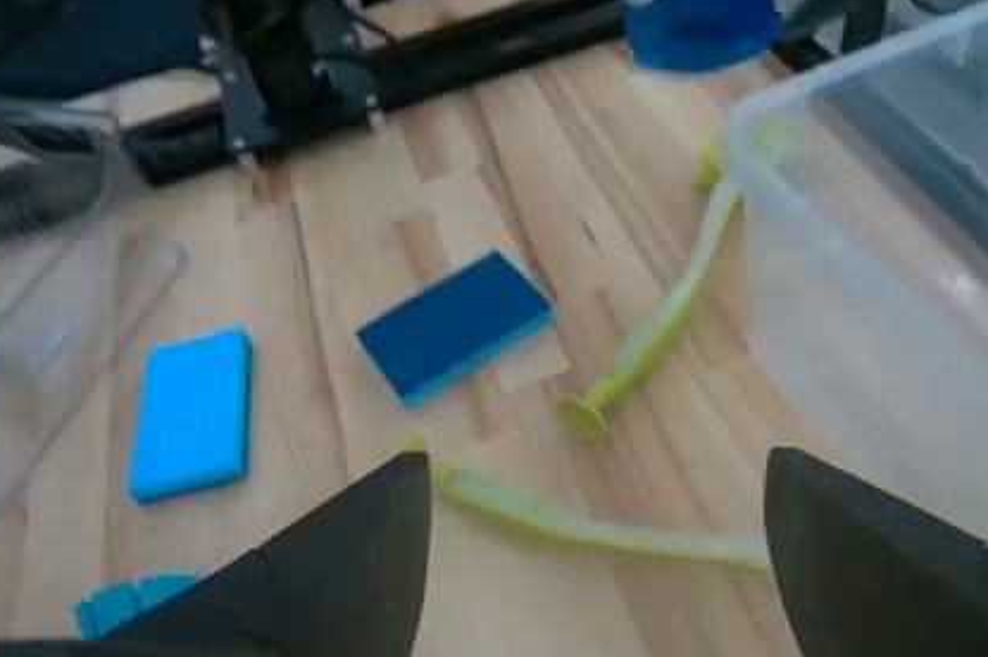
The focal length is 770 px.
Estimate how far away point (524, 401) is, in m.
0.432
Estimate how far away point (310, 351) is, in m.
0.479
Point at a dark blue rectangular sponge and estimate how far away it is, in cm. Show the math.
Position in the image: (482, 308)
Opposite edges: (381, 371), (527, 281)
Size in pixels = √((527 − 381)² + (371 − 281)²) = 172 px
True size ≈ 10.3 cm
Depth = focal length × true size / size in pixels = 770 × 10.3 / 172 = 46.1 cm
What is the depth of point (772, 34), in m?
0.272
